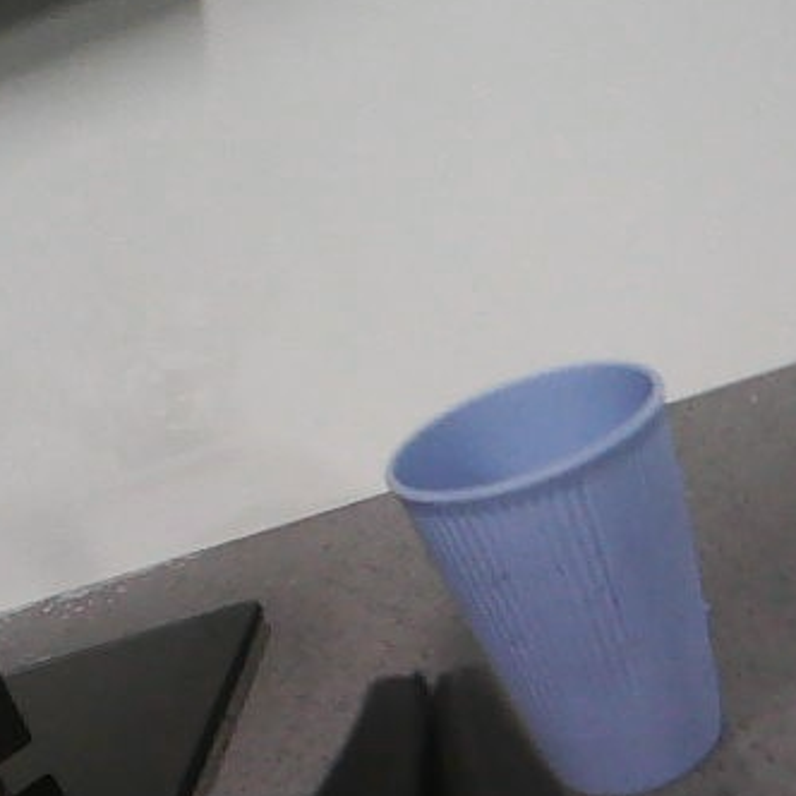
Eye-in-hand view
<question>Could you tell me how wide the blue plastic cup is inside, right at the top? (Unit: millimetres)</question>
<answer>76</answer>
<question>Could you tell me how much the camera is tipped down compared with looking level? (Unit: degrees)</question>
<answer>17</answer>
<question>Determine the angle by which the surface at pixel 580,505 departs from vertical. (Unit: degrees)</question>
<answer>5</answer>
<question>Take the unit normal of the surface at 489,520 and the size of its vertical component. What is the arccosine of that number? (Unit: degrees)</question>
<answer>84</answer>
